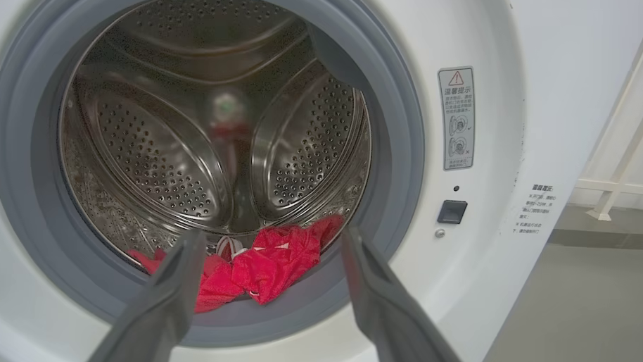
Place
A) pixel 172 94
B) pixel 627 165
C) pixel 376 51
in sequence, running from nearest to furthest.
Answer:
pixel 376 51
pixel 172 94
pixel 627 165

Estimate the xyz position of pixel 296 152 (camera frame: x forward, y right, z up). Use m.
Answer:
(0.654, -0.047, 0.052)

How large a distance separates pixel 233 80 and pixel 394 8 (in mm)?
391

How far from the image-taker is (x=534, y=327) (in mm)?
971

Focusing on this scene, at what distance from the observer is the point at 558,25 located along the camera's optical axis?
0.261 metres

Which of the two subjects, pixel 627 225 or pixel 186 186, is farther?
pixel 627 225

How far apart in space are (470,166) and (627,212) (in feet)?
6.449

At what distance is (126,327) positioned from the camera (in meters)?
0.064

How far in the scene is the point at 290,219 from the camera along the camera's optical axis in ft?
2.207

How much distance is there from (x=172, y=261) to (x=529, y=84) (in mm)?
282

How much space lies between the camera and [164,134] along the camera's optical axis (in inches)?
23.46

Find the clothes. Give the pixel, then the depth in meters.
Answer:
[278, 259], 0.375 meters

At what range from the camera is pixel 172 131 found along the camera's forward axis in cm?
59.6

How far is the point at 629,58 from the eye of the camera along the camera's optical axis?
285 millimetres

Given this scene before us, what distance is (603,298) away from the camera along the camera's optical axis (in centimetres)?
117.7

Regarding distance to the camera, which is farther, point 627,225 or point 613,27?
point 627,225

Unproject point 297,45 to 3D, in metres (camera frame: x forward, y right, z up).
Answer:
(0.568, -0.039, 0.217)

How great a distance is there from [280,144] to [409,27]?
40.2cm
